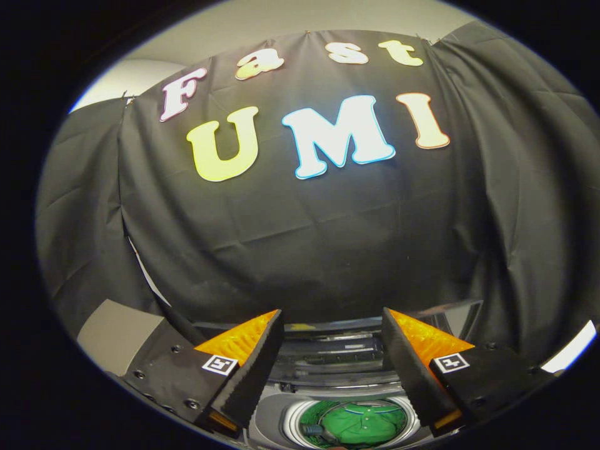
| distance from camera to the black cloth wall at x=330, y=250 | 748 mm |
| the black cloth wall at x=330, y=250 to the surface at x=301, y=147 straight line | 448 mm |
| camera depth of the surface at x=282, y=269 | 784 mm |
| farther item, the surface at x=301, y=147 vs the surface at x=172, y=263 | the surface at x=172, y=263 |
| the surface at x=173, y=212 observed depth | 770 mm |
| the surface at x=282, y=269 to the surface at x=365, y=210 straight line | 408 mm |
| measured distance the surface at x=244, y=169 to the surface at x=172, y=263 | 583 mm |
